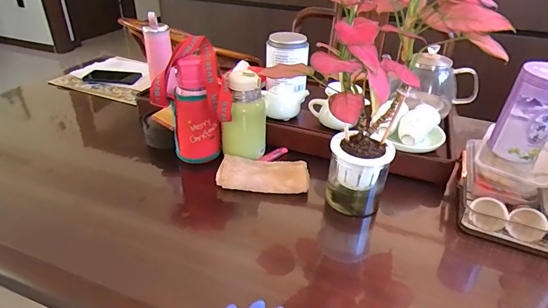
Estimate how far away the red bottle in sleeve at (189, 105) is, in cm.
72.0
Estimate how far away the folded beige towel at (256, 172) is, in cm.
69.7
